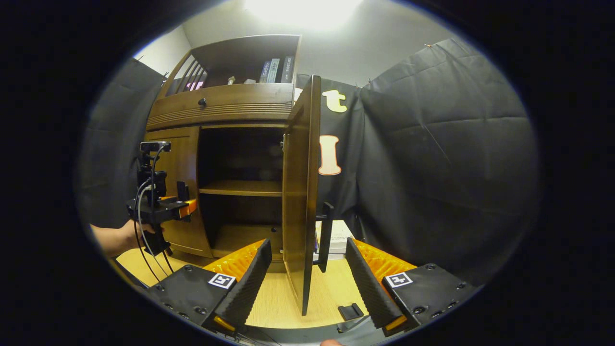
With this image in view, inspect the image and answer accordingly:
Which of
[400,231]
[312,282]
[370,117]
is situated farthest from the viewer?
[370,117]

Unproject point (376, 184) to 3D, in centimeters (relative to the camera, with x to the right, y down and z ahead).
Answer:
(43.2, 5.7, 90.9)

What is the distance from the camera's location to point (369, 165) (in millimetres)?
996

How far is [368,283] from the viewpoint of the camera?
0.071m

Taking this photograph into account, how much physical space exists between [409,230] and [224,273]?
32.17 inches

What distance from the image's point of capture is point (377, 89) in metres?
0.890

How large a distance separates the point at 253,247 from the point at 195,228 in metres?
0.409

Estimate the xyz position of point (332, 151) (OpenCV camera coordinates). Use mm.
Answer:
(164, -201, 1056)

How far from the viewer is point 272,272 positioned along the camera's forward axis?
487mm

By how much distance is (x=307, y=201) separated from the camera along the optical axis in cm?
15.3

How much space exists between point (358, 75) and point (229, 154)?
1351 mm

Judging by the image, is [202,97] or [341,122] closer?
[202,97]

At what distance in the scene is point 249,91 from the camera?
0.370 m

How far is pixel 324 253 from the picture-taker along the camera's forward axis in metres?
0.206

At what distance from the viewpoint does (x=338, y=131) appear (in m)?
1.076

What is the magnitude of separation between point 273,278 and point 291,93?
0.723 m

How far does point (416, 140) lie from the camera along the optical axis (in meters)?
0.618

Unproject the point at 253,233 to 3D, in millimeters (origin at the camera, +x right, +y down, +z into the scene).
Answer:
(-270, 312, 672)

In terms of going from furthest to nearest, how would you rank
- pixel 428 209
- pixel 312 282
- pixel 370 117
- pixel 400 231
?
pixel 370 117 > pixel 400 231 > pixel 428 209 > pixel 312 282

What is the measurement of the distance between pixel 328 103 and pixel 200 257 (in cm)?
132.8

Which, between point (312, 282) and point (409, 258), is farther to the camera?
point (409, 258)

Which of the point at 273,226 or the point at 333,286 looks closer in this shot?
the point at 333,286

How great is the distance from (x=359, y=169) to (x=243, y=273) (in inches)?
44.38
